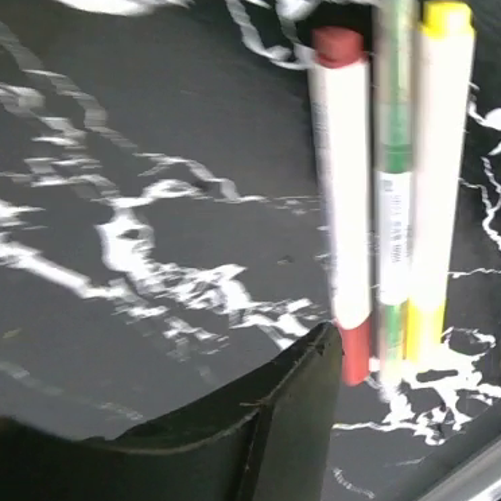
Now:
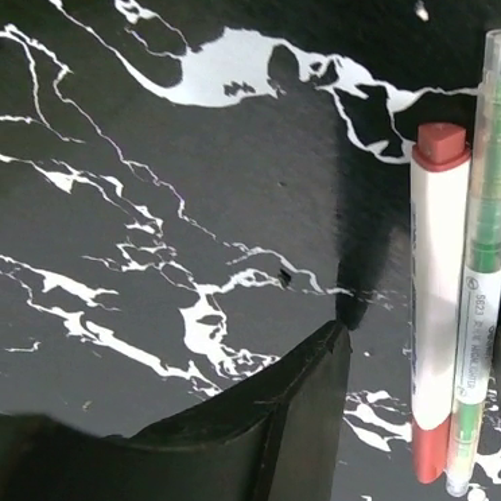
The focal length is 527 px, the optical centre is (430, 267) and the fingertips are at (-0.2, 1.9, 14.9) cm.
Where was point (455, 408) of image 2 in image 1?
[378, 310]
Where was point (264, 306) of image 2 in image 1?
[183, 217]
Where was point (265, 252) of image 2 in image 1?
[179, 162]
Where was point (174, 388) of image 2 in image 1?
[97, 311]
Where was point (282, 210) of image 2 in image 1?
[192, 118]
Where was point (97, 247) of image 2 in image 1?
[8, 162]
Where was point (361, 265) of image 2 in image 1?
[270, 172]
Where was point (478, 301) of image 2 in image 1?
[393, 201]
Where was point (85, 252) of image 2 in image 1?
out of view
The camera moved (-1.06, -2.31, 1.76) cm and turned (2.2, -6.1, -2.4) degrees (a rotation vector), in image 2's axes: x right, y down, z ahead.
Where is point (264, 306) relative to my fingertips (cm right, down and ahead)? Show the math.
In image 1: (183, 217)
Lens distortion: small
Corrected for the turn = (183, 217) rotated by (-2.2, 6.1, 2.4) degrees = (251, 230)
Disparity in y = 230 - 306 = -76 px
Pixels from centre = 230 - 267 = -37 px
Depth = (focal length * move down - pixels from centre * move ahead) / disparity = (527 * (-2.31) - (-37) * 1.76) / (-76) = (-1217.37 - (-65.12)) / (-76) = -1152.25 / (-76) = 15.2 cm
Right of the camera = (x - centre x) * depth / focal length = (264 - 430) * 15.2 / 527 = -4.8 cm
Down from the camera = (y - centre y) * depth / focal length = (306 - 267) * 15.2 / 527 = 1.1 cm
Offset = (right, down, depth) - fingertips = (-4.8, 1.1, 15.2) - (-0.2, 1.9, 14.9) = (-4.6, -0.8, 0.3) cm
Between the fingers? maybe
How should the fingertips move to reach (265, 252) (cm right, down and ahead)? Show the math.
In image 1: (179, 162)
Lens distortion: small
Corrected for the turn = (179, 162) rotated by (-2.2, 6.1, 2.4) degrees = (250, 178)
Disparity in y = 178 - 252 = -74 px
Pixels from centre = 178 - 267 = -89 px
Depth = (focal length * move down - pixels from centre * move ahead) / disparity = (527 * (-2.31) - (-89) * 1.76) / (-74) = (-1217.37 - (-156.64)) / (-74) = -1060.73 / (-74) = 14.3 cm
Right of the camera = (x - centre x) * depth / focal length = (265 - 430) * 14.3 / 527 = -4.5 cm
Down from the camera = (y - centre y) * depth / focal length = (252 - 267) * 14.3 / 527 = -0.4 cm
Offset = (right, down, depth) - fingertips = (-4.5, -0.4, 14.3) - (-0.2, 1.9, 14.9) = (-4.3, -2.3, -0.6) cm
Between the fingers? no
